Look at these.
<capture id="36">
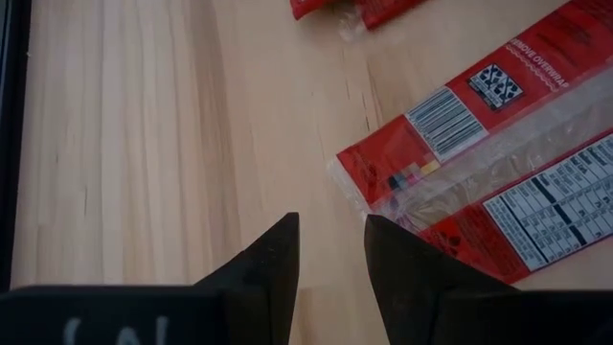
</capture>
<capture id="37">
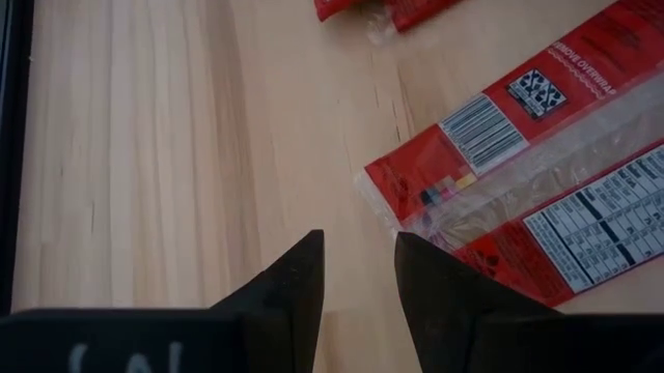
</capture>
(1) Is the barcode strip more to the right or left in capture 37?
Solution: right
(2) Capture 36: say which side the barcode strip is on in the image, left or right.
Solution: right
